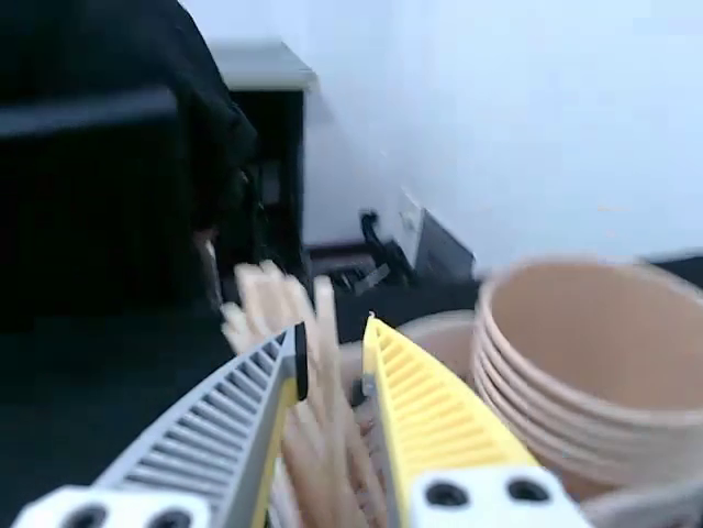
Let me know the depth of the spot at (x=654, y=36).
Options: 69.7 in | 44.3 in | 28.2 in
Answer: 28.2 in
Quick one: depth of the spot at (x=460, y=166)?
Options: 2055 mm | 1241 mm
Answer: 1241 mm
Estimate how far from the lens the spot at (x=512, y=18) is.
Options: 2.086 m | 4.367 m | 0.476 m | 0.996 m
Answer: 0.996 m
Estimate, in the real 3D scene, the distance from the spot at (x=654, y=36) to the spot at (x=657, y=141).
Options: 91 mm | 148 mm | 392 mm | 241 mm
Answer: 148 mm
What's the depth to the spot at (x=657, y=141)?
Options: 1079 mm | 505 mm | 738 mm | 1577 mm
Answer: 738 mm
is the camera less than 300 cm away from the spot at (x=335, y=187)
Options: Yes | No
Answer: Yes
